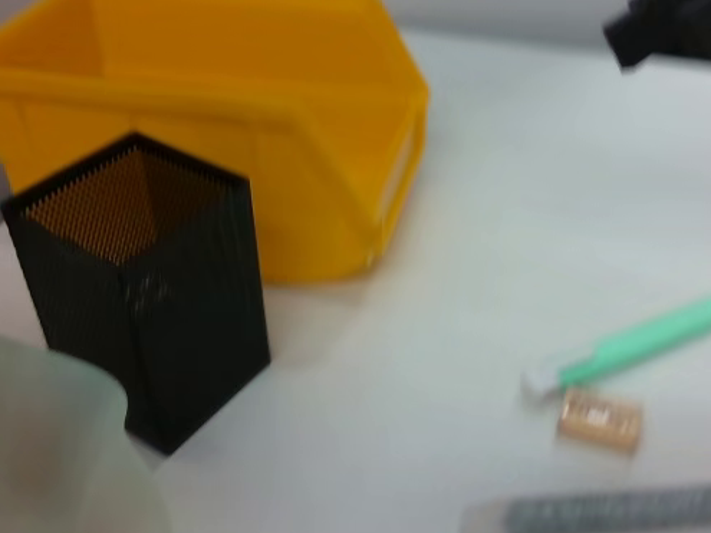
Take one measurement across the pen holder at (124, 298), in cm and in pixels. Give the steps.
True span ≈ 12.4 cm
Opposite edges: (91, 155), (222, 404)
Span in pixels = √((222 - 91)² + (404 - 155)²) = 281 px
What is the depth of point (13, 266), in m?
0.492
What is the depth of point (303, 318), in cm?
44.6
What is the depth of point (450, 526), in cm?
34.4
